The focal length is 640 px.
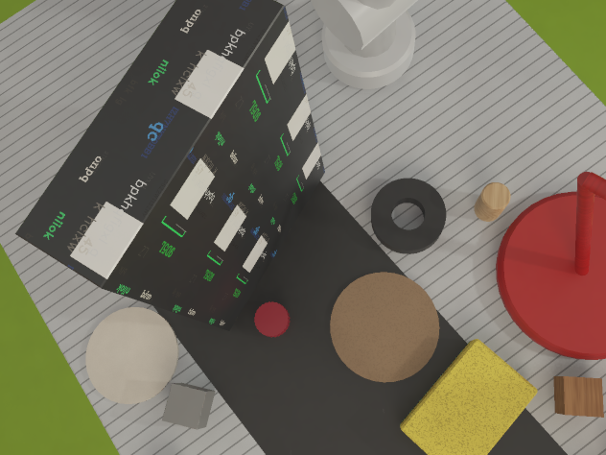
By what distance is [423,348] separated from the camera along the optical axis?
1.976ft

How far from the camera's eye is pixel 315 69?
2.242 ft

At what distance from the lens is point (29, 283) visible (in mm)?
663

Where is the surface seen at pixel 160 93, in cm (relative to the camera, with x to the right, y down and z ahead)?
(-7.9, -7.4, 35.6)

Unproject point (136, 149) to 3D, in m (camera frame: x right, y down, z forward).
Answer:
(-0.090, -0.042, 0.350)

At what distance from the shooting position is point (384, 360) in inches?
23.77

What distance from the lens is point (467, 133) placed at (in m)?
0.65

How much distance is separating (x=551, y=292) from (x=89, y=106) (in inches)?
20.13

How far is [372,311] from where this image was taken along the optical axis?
61.5 centimetres

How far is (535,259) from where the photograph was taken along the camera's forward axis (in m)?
0.60

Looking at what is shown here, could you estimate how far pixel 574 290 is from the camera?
58.6 cm

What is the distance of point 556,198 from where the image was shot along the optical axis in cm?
60.7

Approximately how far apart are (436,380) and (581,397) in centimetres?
12.3

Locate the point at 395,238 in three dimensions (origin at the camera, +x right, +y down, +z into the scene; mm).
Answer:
(88, 10, 614)

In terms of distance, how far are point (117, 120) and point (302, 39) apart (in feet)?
1.25
